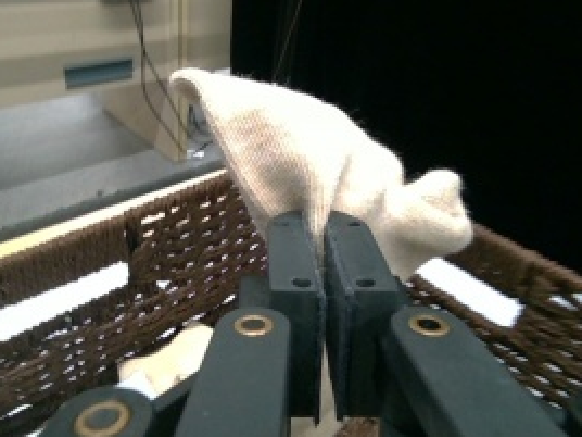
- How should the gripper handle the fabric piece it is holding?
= Keep a firm pinch on the cloth and lift it clear of the woven rim so the knit doesn't snag.
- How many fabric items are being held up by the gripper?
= Just one.
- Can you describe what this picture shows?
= A dark two-fingered gripper is pinching a cream-coloured knitted fabric item, probably a sock, above a brown woven basket with more pale fabric inside.
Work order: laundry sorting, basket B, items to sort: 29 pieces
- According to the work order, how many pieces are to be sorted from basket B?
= The work order lists 29 pieces to be sorted.
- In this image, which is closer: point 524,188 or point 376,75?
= point 524,188
